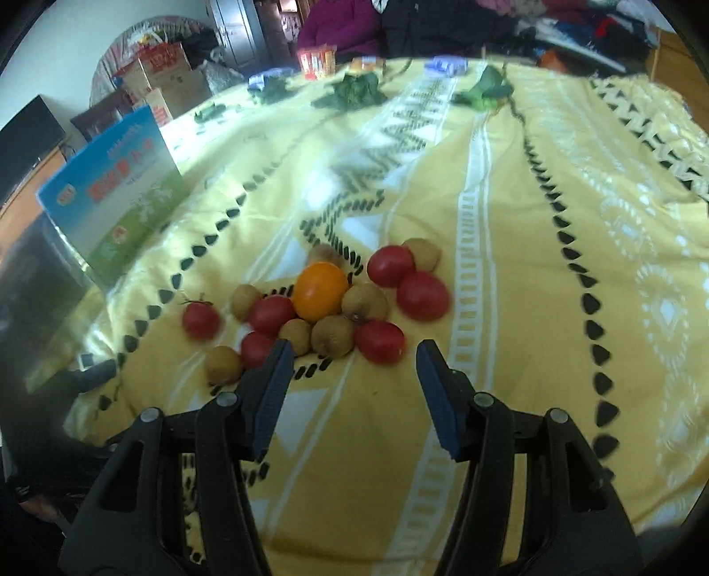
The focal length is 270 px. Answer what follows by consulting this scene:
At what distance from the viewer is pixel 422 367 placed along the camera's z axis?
0.100 metres

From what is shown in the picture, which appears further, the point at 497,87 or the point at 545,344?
the point at 497,87

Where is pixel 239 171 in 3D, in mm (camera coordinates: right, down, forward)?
(-131, -131, 284)

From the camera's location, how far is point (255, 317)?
16.5 cm

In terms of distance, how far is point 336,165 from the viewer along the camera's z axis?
0.244 metres

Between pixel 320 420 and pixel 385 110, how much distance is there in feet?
1.467

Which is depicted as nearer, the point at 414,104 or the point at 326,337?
the point at 326,337

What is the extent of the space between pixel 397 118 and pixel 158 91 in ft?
5.058

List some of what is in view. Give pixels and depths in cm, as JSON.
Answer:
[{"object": "round orange citrus fruit", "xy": [321, 290], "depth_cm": 16.1}]

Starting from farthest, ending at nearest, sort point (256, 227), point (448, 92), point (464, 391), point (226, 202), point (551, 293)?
point (448, 92), point (226, 202), point (256, 227), point (551, 293), point (464, 391)

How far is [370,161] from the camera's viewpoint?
26.9 cm

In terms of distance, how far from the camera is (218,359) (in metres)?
0.141

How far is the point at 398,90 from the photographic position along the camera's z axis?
0.468 metres

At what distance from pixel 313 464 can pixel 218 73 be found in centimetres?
212.9

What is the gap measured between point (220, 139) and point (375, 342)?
0.465m

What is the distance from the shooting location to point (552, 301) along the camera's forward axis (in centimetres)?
13.0

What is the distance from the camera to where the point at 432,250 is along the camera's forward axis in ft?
0.550

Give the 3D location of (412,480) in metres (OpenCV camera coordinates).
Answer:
(0.028, 0.087, 0.094)
